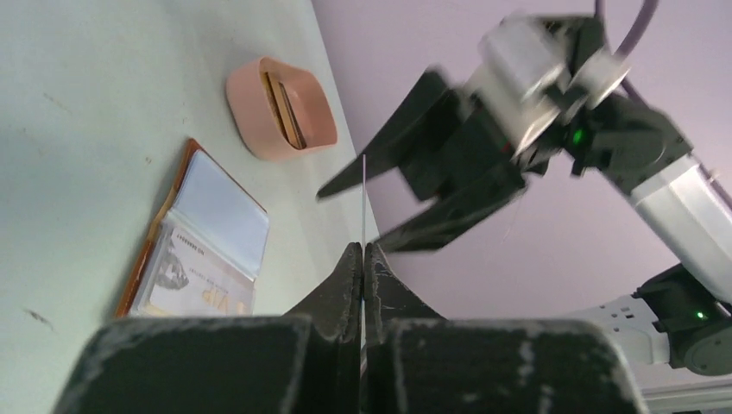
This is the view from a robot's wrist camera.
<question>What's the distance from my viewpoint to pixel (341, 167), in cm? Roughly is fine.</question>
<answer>64 cm</answer>
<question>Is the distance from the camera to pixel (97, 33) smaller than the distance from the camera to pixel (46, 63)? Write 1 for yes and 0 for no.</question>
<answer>0</answer>
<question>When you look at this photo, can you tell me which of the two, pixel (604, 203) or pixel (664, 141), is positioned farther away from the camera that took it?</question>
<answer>pixel (604, 203)</answer>
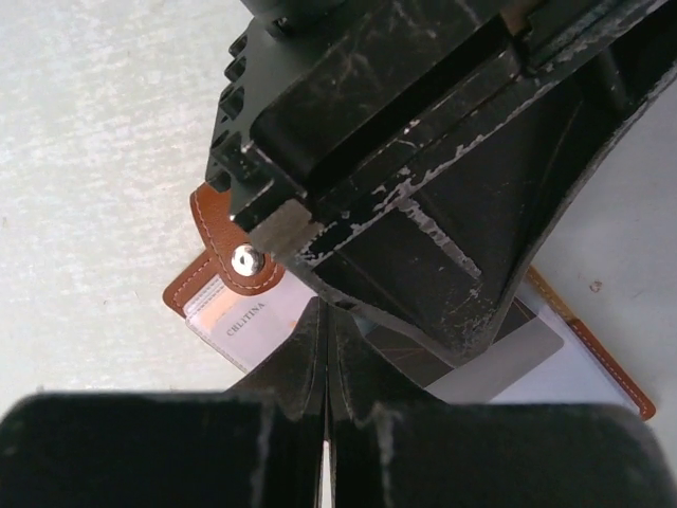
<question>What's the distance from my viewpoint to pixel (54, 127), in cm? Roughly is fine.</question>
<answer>14 cm</answer>
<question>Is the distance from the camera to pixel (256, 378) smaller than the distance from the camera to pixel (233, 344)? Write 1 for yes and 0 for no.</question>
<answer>1</answer>
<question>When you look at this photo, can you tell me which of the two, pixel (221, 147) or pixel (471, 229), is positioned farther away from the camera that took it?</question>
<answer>pixel (471, 229)</answer>
